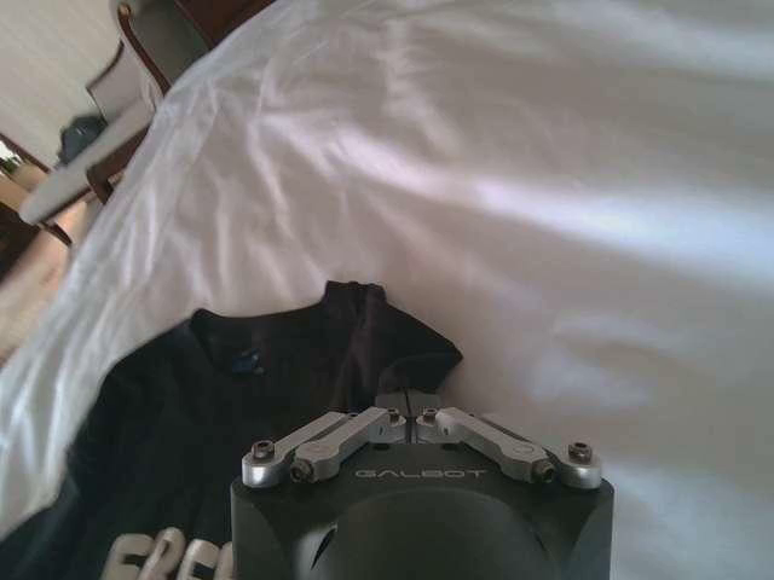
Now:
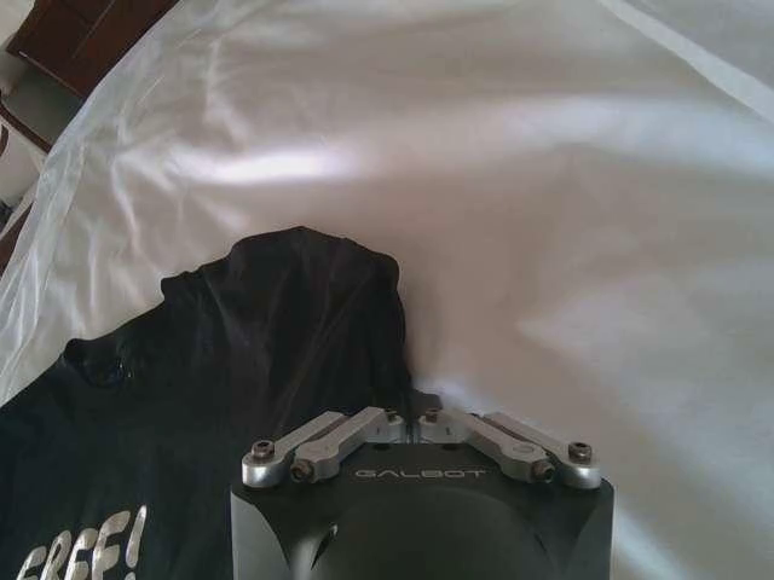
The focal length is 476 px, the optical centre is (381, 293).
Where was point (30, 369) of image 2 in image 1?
[144, 321]
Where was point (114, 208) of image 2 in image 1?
[252, 171]
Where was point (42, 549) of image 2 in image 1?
[145, 538]
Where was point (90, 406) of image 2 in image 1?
[215, 393]
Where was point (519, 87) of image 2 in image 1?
out of view
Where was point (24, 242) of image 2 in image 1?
[136, 171]
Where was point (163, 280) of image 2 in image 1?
[328, 283]
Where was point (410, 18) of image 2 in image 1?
[715, 68]
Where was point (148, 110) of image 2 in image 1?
[304, 76]
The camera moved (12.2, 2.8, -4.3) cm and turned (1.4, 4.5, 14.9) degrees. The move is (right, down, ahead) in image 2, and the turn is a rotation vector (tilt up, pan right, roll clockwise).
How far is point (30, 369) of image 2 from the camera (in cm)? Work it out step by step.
Same point in image 1: (144, 321)
Lens distortion: small
Corrected for the turn = (144, 321) rotated by (-1.4, -4.5, -14.9) degrees = (113, 402)
Parallax in x = 113 - 30 = 83 px
Pixels from centre = 113 - 381 = -268 px
Depth = (focal length * move right - pixels from centre * move ahead) / parallax = (476 * 12.2 - (-268) * (-4.3)) / 83 = (5807.2 - 1152.4) / 83 = 4654.8 / 83 = 56.1 cm
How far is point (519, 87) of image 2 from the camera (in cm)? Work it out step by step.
Same point in image 1: out of view, so can't triangulate
Estimated depth ≈ 24.9 cm
